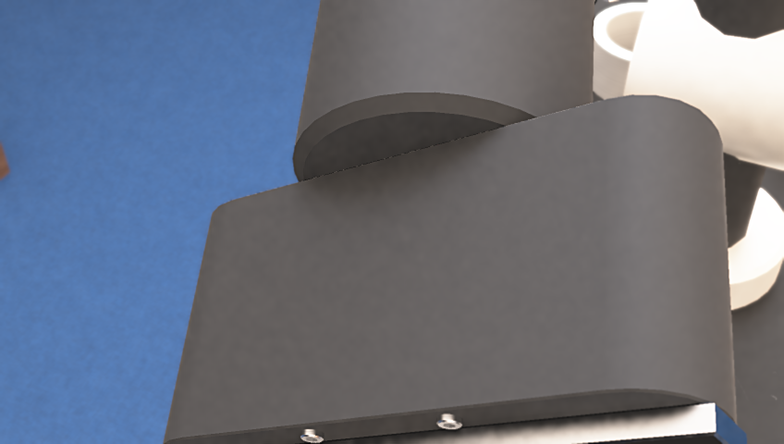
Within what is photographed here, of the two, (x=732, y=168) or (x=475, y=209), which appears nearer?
(x=475, y=209)

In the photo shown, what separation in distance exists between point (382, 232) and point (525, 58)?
0.050 metres

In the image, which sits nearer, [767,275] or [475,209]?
[475,209]

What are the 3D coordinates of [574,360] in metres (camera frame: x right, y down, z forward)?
(0.033, 0.025, 0.191)

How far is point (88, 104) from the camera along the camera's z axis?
2.482 meters

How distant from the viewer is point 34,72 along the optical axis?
101.66 inches

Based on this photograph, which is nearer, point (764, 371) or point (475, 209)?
point (475, 209)

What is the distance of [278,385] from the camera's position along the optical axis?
23.0cm

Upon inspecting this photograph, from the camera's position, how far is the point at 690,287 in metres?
0.193

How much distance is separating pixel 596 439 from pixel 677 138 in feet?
0.200

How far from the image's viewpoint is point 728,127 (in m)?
0.643

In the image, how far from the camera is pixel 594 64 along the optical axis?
0.917 meters

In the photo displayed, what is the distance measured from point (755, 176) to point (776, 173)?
0.168 meters

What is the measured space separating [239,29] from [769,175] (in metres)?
2.059

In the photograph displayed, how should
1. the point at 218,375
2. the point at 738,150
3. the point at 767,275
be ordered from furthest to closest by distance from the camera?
the point at 767,275, the point at 738,150, the point at 218,375

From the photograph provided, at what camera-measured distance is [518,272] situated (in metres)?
0.207

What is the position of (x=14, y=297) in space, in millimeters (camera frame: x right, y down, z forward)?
(-720, 144, 2017)

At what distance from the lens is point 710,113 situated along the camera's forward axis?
0.641 m

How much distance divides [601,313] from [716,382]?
0.076 feet

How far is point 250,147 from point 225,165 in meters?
0.079

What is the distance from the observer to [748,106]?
2.068ft

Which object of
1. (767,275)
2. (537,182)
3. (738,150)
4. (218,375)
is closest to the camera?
(537,182)

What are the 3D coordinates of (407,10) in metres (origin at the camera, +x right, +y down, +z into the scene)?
(0.003, -0.047, 0.237)
